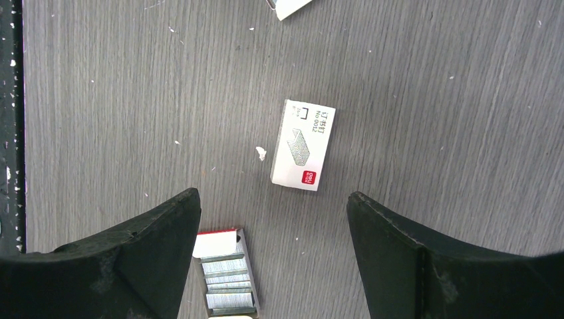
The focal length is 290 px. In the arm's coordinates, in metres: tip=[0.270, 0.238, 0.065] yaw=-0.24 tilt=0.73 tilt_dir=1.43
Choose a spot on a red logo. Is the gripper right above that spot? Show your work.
Red logo: pixel (308, 179)
Where the gripper would land: (278, 182)
Offset right in the image: about 0.019 m
Offset up in the image: about 0.003 m
Image right, in the arm's axes = (cos(yaw), sin(yaw)) = (cos(-0.24), sin(-0.24)) = (0.971, -0.238)
Image up, in the arm's axes = (-sin(yaw), cos(yaw)) = (0.238, 0.971)
Move = offset right * image right + offset up * image up = 0.019 * (0.971, -0.238) + 0.003 * (0.238, 0.971) = (0.019, -0.002) m
Goal = tip + move = (0.270, 0.238) + (0.019, -0.002) = (0.289, 0.236) m
Distance to move = sqrt(0.019^2 + (-0.002)^2) = 0.019 m
Lined up (within 0.02 m)? 0.019 < 0.02, so yes
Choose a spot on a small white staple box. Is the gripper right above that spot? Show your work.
Small white staple box: pixel (306, 124)
Where the gripper would land: (278, 182)
Offset right in the image: about 0.017 m
Offset up in the image: about 0.037 m
Image right, in the arm's axes = (cos(yaw), sin(yaw)) = (cos(-0.24), sin(-0.24)) = (0.971, -0.238)
Image up, in the arm's axes = (-sin(yaw), cos(yaw)) = (0.238, 0.971)
Move = offset right * image right + offset up * image up = 0.017 * (0.971, -0.238) + 0.037 * (0.238, 0.971) = (0.025, 0.032) m
Goal = tip + move = (0.270, 0.238) + (0.025, 0.032) = (0.295, 0.270) m
Distance to move = sqrt(0.025^2 + 0.032^2) = 0.041 m
Lined up (within 0.02 m)? 0.041 >= 0.02, so no
